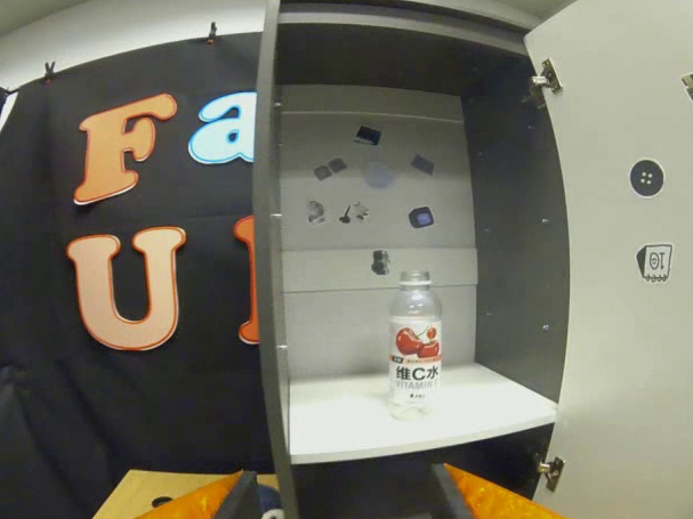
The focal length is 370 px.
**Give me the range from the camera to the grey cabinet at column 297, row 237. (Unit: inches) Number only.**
24.2

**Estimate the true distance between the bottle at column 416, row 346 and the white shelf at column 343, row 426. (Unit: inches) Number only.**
5.4

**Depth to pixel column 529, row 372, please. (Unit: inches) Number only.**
17.9

